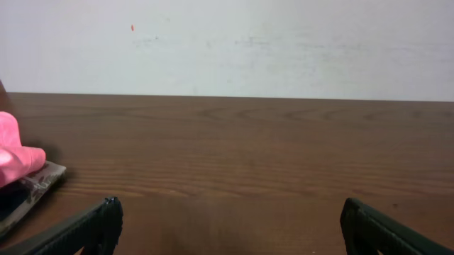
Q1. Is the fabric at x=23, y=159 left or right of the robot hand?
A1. Left, no doubt.

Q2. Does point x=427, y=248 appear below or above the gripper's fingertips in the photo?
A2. Point x=427, y=248 appears below the gripper's fingertips in the photo.

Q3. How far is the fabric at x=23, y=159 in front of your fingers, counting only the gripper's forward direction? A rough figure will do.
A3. Around 5 inches forward.

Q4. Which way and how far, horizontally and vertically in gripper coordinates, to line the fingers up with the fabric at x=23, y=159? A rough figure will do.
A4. Move the gripper 8 inches left and 2 inches down.

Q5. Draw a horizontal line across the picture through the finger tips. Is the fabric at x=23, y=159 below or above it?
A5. The fabric at x=23, y=159 appears above the finger tips in the picture.

